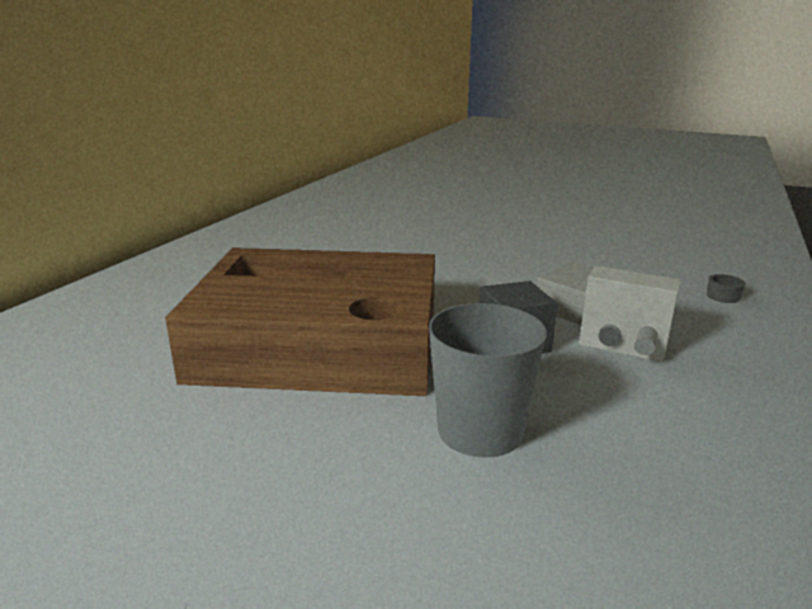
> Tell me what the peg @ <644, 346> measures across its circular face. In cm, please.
1.5
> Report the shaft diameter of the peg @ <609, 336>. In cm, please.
1.7
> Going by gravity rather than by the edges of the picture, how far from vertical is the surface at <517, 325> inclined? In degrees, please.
6
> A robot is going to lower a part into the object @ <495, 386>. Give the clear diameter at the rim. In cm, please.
7.0
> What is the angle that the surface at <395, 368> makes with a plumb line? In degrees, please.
0
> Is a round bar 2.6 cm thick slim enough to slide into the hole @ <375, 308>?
Yep
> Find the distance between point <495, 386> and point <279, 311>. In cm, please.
17.6
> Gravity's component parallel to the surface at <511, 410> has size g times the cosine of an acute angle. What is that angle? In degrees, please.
6
